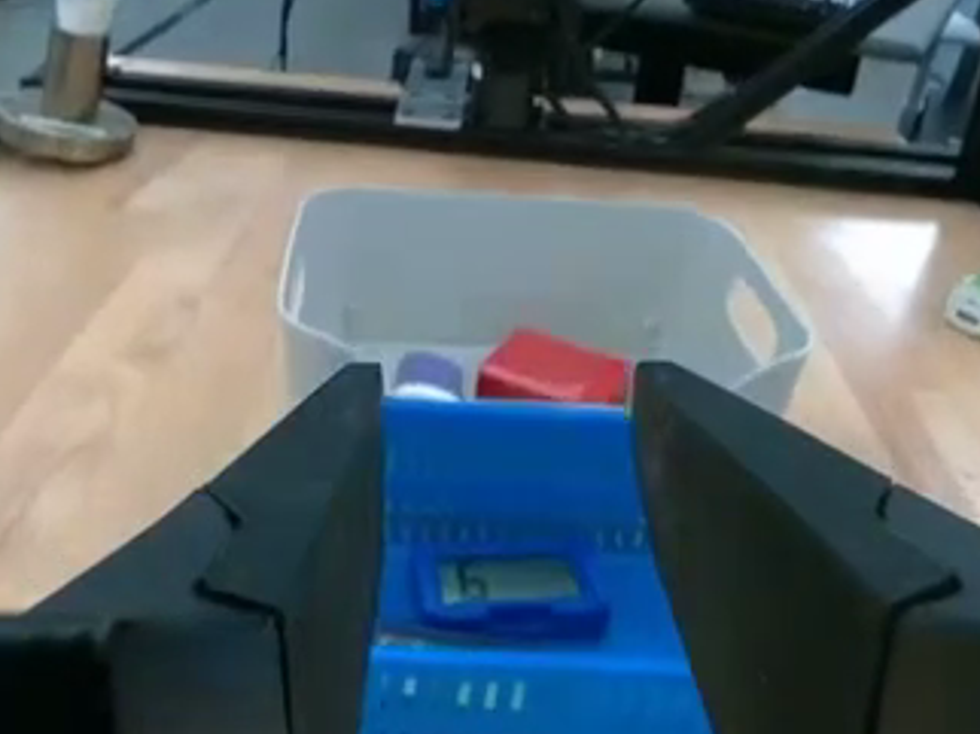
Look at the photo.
### When listing objects in order starting from the image's right edge, does the red block at (543, 367) come before or after the gripper?
Before

### Which side of the gripper, left or right, faces toward the red block at (543, 367) in the camera image?
Right

